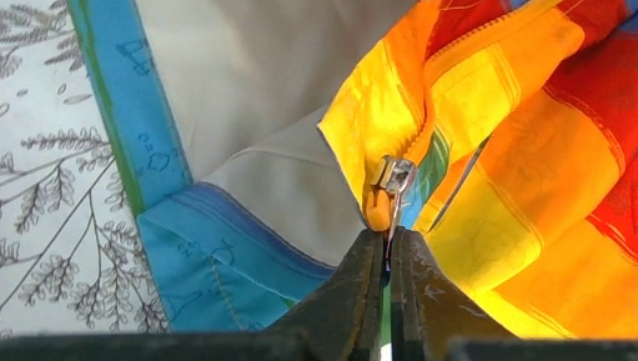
Which is closest to the camera between the metal zipper slider near <395, 176> and the surface at <236, 269>? Return JSON. -> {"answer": "metal zipper slider near <395, 176>"}
Farther one, the surface at <172, 199> or the surface at <368, 179>? Return JSON. -> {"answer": "surface at <172, 199>"}
Which is nearer to the camera, would you say: the surface at <305, 164> or the surface at <397, 291>? Return JSON. -> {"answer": "surface at <397, 291>"}
How far from the camera would you say the surface at <588, 229> is in cm? Return JSON. -> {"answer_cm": 26}
i need the depth for the surface at <517, 245>
[cm] Return JSON. -> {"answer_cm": 22}
how far the surface at <517, 245> from the metal zipper slider near <395, 176>
[cm] Return JSON. -> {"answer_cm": 11}
